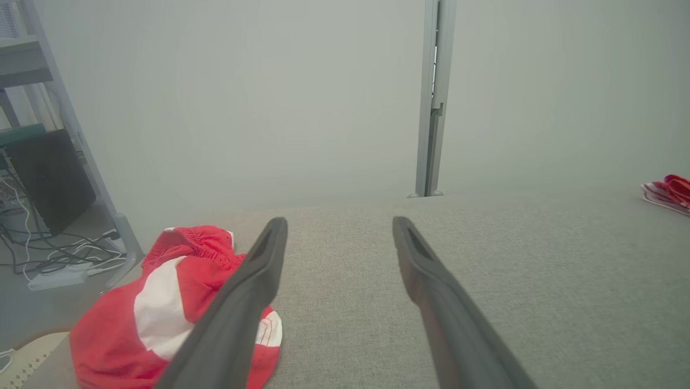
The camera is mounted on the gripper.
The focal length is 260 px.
the point at (413, 364) range from camera: 20.0 cm
distance camera to the point at (126, 375): 18.7 cm
camera range to the point at (469, 276): 27.9 cm
the point at (440, 147) depth estimate: 78.3 cm
